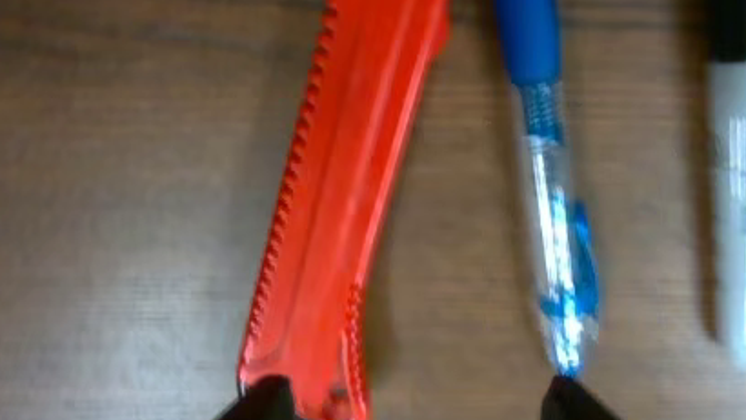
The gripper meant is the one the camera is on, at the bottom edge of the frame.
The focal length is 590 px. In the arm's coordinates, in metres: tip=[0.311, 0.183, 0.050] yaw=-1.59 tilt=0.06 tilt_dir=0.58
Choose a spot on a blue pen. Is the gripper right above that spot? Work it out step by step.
Blue pen: at (559, 250)
Going straight down, the gripper lands at: (431, 231)
Offset right in the picture ≈ 0.032 m
Offset up in the picture ≈ -0.001 m
Picture right, in the arm's axes = (cos(yaw), sin(yaw)) = (cos(-1.59), sin(-1.59)) = (-0.019, -1.000)
Picture up, in the arm's axes = (-sin(yaw), cos(yaw)) = (1.000, -0.019)
Move = offset right × picture right + offset up × picture up = 0.032 × (-0.019, -1.000) + (-0.001) × (1.000, -0.019) = (-0.002, -0.032) m
Target = tip + move = (0.311, 0.183) + (-0.002, -0.032) = (0.309, 0.151) m
Length of the move = √((-0.002)² + (-0.032)²) = 0.032 m
Lined up (within 0.02 m)? 0.032 ≥ 0.02, so no
